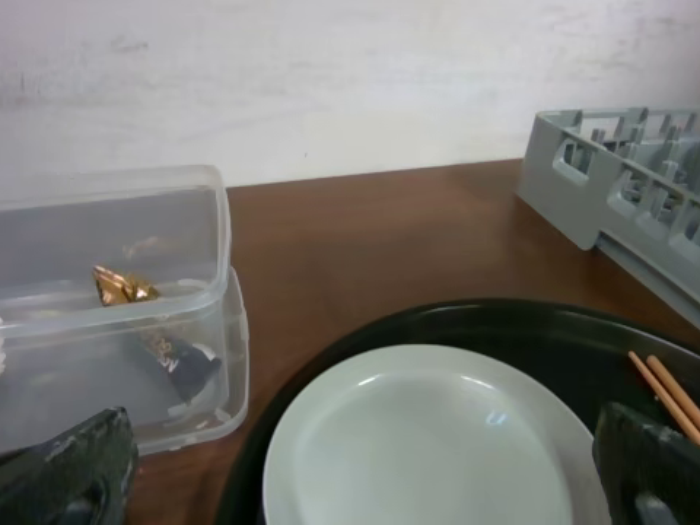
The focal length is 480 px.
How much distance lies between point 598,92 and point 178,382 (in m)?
0.715

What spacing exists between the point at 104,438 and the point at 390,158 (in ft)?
1.990

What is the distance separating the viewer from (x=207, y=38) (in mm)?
523

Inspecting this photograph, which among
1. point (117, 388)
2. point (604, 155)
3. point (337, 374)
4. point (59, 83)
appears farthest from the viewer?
point (59, 83)

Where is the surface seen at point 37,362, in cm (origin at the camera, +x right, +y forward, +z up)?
(-15.5, 23.8, -4.9)

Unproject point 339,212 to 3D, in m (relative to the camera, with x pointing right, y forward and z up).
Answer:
(-0.012, 0.561, 0.059)

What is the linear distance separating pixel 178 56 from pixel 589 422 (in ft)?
1.731

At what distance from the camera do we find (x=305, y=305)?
1.354ft

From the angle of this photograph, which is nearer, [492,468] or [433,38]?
[492,468]

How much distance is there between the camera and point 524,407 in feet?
0.994

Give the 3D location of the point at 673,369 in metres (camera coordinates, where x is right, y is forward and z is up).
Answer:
(0.236, 0.334, -0.078)

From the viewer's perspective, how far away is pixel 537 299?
1.376ft

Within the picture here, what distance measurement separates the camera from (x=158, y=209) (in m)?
0.401

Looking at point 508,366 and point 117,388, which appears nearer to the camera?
point 117,388

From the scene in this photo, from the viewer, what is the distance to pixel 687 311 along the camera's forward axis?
0.382m

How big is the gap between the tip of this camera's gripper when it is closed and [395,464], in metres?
0.202

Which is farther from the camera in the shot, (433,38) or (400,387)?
(433,38)

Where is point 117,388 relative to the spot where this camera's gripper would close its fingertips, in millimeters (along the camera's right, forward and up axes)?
(-130, 168, -35)

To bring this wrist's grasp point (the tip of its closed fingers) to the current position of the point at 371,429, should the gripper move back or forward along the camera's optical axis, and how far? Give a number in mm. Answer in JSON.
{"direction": "forward", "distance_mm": 200}

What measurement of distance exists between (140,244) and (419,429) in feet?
0.923

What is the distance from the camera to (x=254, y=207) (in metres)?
0.570

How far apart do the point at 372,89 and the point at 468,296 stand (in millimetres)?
318

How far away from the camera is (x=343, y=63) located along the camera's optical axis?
0.577 m

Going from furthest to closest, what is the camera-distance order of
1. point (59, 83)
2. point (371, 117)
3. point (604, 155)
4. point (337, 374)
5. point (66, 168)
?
point (371, 117) → point (66, 168) → point (59, 83) → point (604, 155) → point (337, 374)

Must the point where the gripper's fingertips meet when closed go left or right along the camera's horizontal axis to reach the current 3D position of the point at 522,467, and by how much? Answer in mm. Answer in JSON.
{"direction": "right", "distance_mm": 99}

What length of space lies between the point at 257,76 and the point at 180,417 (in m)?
0.410

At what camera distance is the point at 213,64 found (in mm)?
539
